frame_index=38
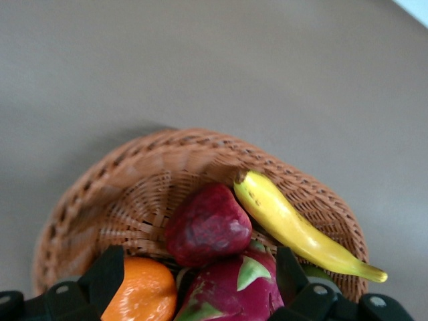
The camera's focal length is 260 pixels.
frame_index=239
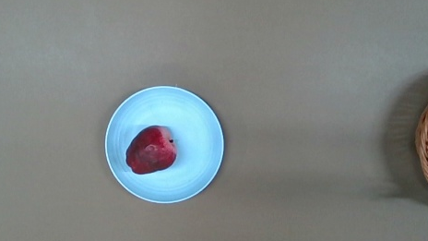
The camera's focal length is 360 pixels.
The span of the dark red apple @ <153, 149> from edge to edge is 7.9cm.
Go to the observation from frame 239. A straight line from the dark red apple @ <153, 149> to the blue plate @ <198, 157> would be 9.3cm long.
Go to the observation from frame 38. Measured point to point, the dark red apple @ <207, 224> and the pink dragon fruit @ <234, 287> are 5.4cm apart.
